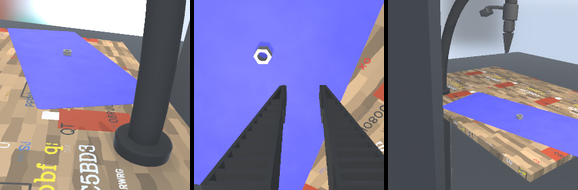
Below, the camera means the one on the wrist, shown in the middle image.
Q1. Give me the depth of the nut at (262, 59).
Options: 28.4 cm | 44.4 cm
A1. 44.4 cm

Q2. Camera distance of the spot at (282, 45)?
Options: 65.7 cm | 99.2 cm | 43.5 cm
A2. 43.5 cm

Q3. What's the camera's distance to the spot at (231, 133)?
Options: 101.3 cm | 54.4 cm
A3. 54.4 cm

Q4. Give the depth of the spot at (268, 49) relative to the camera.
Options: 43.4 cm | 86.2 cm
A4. 43.4 cm

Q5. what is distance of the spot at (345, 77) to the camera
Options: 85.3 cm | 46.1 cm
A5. 46.1 cm

